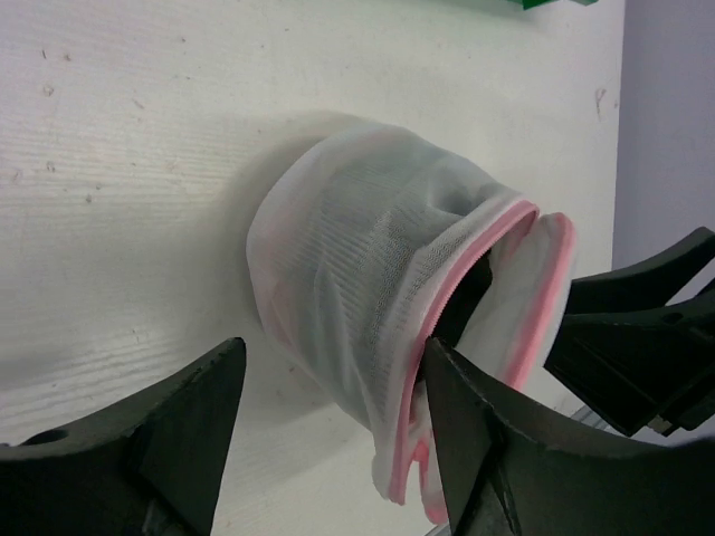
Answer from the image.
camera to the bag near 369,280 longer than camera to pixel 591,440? Yes
